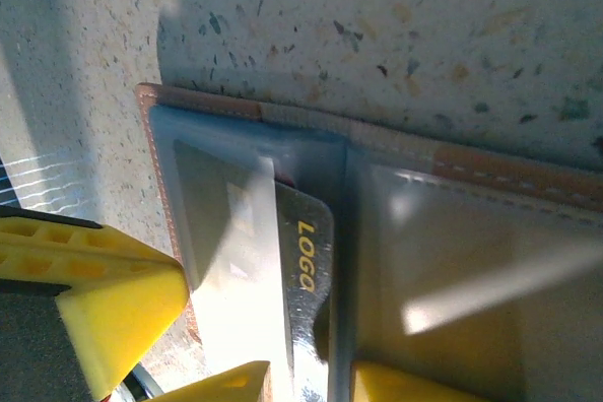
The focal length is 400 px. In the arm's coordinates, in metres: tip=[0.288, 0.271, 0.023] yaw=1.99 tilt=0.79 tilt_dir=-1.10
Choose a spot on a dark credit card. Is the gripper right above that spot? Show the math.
Dark credit card: at (307, 259)
Spot straight below the gripper: (316, 375)
Offset right in the image ≈ -0.002 m
Offset up in the image ≈ 0.032 m
Image right, in the arm's axes = (cos(yaw), sin(yaw)) = (cos(1.99), sin(1.99)) = (-0.407, 0.913)
Image up, in the arm's axes = (-sin(yaw), cos(yaw)) = (-0.913, -0.407)
Move = offset right · image right + offset up · image up = -0.002 · (-0.407, 0.913) + 0.032 · (-0.913, -0.407) = (-0.028, -0.015) m
Target = tip + move = (0.288, 0.271) + (-0.028, -0.015) = (0.260, 0.256) m
Length of the move = √((-0.028)² + (-0.015)²) = 0.032 m
Lined up (within 0.02 m)? 0.032 ≥ 0.02, so no
